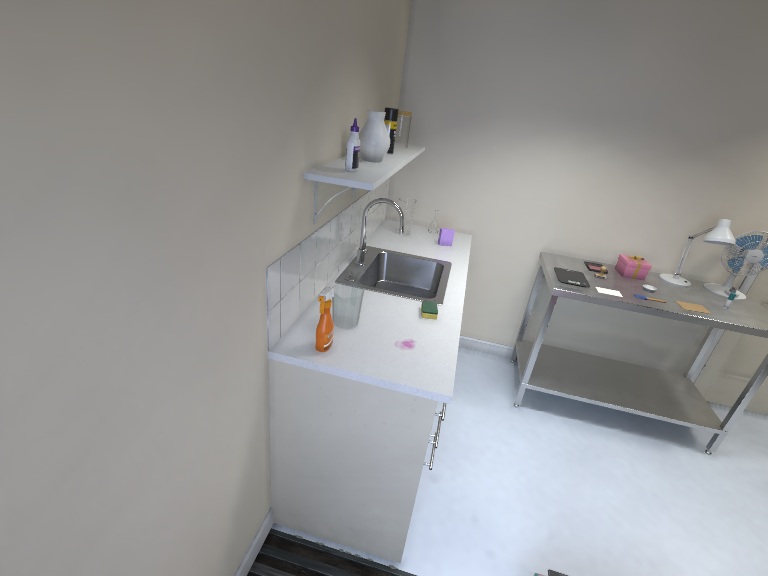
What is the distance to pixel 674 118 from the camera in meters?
2.224

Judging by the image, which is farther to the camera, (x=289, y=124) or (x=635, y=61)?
(x=635, y=61)

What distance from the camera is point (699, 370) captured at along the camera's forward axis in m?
2.769

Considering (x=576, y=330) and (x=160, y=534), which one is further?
(x=576, y=330)

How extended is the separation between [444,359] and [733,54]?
7.371 feet

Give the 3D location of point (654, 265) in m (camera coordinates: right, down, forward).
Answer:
(1.738, -0.145, 2.566)

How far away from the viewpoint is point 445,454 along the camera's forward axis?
2178mm

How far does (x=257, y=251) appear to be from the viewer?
112.6cm

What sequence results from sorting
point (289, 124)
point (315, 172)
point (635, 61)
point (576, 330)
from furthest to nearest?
point (576, 330)
point (635, 61)
point (315, 172)
point (289, 124)

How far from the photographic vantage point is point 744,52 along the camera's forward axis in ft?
6.703

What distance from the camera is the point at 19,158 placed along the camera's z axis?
49.1 cm

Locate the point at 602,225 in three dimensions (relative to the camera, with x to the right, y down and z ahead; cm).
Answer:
(138.9, -39.7, 253.9)

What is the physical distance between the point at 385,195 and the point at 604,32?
149.1cm

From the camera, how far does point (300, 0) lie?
107.3 cm

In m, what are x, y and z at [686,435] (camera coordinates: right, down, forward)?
(1.918, 0.935, 2.533)

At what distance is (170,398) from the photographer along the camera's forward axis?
879mm

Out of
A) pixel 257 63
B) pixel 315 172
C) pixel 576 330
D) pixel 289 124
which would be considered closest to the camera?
pixel 257 63

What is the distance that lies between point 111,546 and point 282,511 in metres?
1.001

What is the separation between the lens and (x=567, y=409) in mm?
2623

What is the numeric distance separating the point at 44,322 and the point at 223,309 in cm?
45.6

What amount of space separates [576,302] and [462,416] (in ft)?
3.771

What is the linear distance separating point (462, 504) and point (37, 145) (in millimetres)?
2040

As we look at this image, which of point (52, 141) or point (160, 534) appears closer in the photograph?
point (52, 141)
